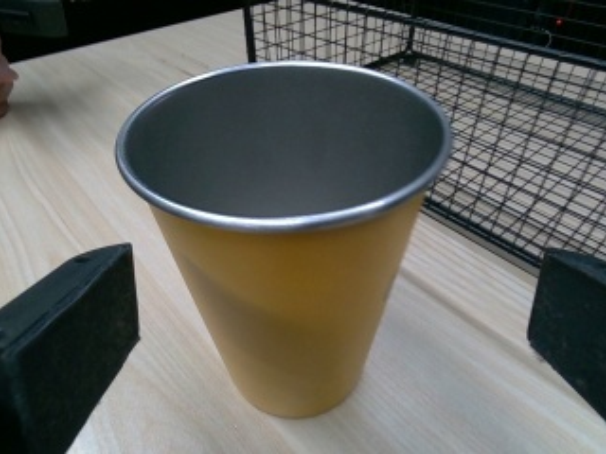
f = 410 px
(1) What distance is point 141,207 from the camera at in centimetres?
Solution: ~26.2 centimetres
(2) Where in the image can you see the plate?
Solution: no plate visible
